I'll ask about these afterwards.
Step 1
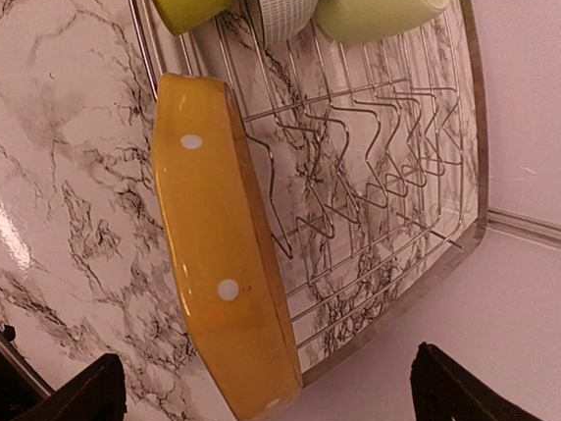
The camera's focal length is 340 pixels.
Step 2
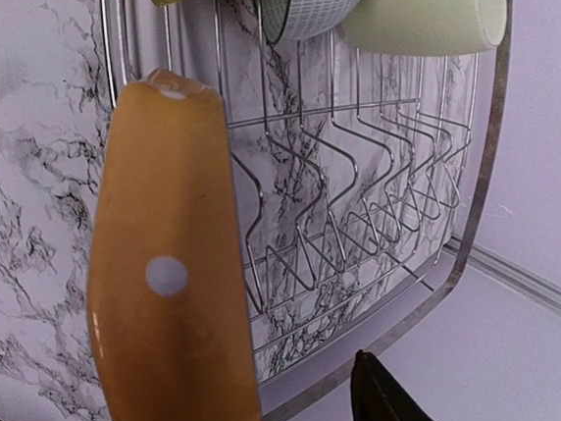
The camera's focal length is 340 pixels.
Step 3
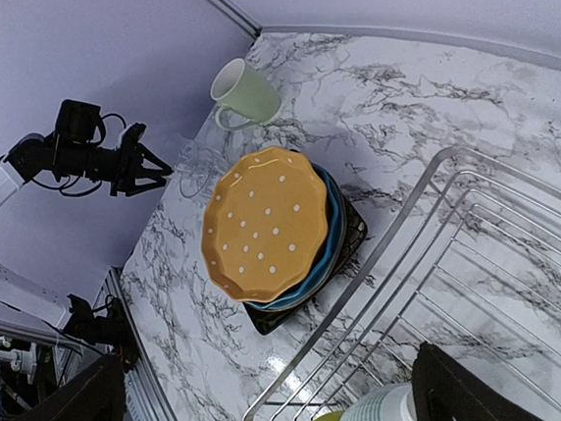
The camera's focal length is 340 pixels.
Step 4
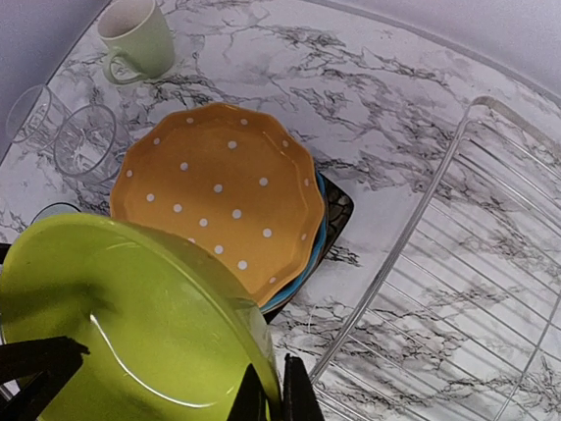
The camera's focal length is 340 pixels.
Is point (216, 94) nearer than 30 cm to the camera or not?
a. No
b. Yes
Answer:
a
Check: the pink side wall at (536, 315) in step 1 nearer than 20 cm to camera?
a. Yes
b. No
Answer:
b
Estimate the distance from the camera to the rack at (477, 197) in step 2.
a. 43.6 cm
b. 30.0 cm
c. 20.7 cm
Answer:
b
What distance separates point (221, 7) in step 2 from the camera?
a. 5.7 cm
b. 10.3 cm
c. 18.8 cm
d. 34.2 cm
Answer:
c
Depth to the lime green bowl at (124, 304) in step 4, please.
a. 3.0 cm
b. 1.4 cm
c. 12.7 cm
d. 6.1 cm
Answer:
c
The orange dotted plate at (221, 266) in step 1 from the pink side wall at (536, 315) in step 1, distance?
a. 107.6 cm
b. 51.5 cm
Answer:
b
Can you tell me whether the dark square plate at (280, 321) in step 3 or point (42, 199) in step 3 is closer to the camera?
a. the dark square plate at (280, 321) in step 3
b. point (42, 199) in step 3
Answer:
a
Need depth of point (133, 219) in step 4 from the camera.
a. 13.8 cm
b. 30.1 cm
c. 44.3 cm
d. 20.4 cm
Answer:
b
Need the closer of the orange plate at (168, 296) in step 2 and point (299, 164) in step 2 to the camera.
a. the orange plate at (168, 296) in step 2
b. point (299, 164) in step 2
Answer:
a
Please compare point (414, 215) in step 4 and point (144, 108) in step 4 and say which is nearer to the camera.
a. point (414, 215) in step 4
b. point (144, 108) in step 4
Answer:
a
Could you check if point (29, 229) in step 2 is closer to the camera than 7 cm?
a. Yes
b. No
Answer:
b
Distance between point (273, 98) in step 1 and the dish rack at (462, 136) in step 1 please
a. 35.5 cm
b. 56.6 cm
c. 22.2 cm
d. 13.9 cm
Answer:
a
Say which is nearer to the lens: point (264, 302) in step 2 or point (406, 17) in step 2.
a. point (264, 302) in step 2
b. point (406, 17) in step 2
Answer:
b
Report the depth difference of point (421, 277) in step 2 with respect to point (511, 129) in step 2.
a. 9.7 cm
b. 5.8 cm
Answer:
a
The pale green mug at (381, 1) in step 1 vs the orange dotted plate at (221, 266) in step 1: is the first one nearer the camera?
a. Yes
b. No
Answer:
b
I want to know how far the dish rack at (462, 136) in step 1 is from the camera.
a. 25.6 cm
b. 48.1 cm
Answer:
b
